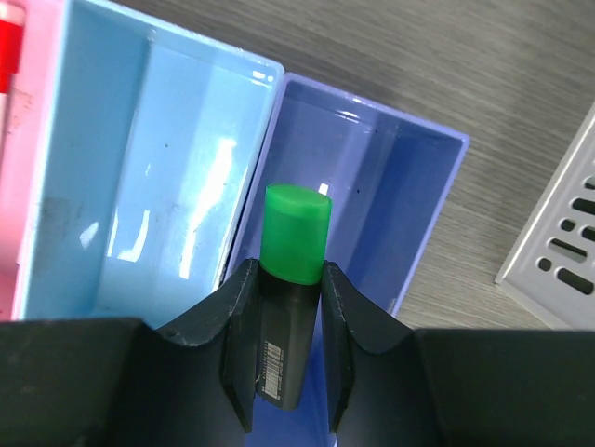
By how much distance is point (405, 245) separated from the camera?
6.26 inches

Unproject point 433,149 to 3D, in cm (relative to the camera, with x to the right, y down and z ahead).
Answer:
(5.9, -3.2, 15.8)

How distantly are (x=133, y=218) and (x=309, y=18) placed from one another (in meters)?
0.14

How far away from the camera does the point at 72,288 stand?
0.608ft

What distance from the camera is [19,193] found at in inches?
7.93

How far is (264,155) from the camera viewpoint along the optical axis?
0.437 feet

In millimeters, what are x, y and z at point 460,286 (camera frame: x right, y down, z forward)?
(104, 41, 233)

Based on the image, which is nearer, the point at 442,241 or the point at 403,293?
the point at 403,293

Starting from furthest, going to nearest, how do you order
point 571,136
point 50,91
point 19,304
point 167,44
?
1. point 571,136
2. point 167,44
3. point 19,304
4. point 50,91

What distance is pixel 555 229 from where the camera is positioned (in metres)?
0.20

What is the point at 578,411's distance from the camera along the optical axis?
0.03 metres

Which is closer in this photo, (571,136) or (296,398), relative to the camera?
(296,398)

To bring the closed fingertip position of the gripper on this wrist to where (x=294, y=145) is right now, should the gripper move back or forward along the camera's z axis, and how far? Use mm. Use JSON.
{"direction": "forward", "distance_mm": 52}

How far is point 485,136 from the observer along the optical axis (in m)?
0.21

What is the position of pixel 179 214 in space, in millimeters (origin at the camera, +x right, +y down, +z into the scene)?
(-68, -5, 209)

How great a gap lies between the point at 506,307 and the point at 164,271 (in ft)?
0.72

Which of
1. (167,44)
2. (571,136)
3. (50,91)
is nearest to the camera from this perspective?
(50,91)

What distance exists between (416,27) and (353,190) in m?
0.09

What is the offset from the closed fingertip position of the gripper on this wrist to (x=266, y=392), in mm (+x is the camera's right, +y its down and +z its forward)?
(-11, 56, 8)

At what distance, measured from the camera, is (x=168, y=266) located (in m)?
0.22

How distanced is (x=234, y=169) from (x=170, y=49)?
6.8cm

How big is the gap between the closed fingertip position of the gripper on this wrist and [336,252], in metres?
0.07

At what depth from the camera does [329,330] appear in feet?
0.34

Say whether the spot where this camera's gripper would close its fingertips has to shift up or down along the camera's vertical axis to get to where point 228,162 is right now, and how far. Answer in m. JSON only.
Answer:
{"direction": "up", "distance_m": 0.052}

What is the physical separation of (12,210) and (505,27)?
0.29 m

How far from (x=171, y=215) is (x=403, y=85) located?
0.15 meters
